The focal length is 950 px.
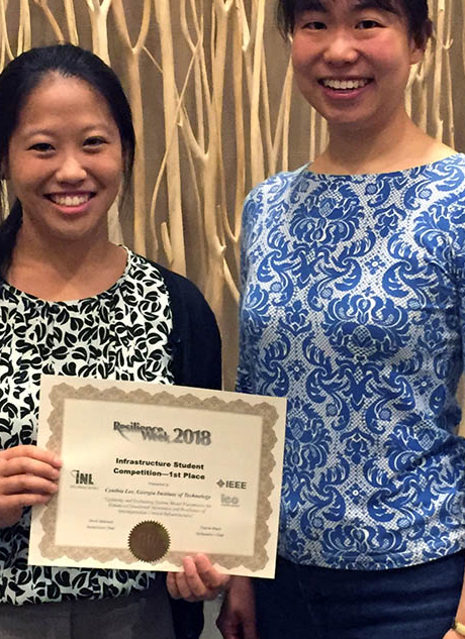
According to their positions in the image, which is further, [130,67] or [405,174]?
[130,67]

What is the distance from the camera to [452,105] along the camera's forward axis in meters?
1.72

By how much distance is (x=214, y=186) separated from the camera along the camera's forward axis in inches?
62.3

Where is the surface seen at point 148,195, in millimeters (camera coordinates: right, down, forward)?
(-152, -223, 1703)

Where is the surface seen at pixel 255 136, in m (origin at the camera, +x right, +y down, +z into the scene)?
(0.04, -0.30, 1.58)

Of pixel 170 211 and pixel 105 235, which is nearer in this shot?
pixel 105 235

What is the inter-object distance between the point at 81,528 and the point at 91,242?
0.95 ft

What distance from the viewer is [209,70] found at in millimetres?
1697

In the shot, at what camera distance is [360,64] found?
3.08 ft

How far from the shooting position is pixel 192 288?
3.38ft

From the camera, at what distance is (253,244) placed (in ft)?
3.43

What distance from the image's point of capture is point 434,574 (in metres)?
0.92

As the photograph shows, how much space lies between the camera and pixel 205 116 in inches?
66.5

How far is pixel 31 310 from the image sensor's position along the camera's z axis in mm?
944

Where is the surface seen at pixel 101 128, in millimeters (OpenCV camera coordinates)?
(-131, -191, 949)

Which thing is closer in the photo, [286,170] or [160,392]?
[160,392]

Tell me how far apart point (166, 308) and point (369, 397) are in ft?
0.75

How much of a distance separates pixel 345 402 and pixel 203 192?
76 cm

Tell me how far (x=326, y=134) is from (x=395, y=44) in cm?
73

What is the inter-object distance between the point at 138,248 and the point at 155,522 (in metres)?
0.70

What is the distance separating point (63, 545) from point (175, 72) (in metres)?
1.03
